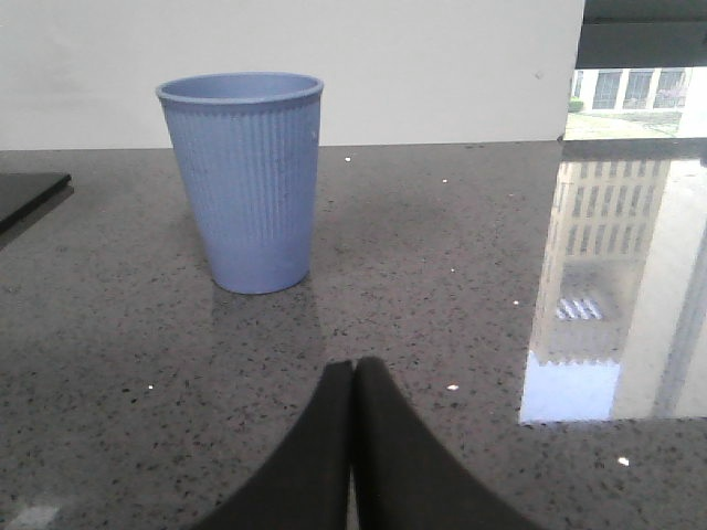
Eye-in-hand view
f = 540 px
Input: Measure the sideways offset of the pale blue ribbed cup located at 244,129 from the jaws.
A) 1.9 in to the right B) 1.9 in to the left
Output: B
Input: Along the tool's up/down axis, how far is the pale blue ribbed cup located at 244,129 from the gripper's pointing line?
A) 1.5 in down B) 1.5 in up
Output: B
Input: How deep is the pale blue ribbed cup located at 244,129 relative to the fingertips, in the gripper's pointing direction?
A) 38.1 in B) 20.5 in C) 11.0 in D) 5.9 in
Output: D
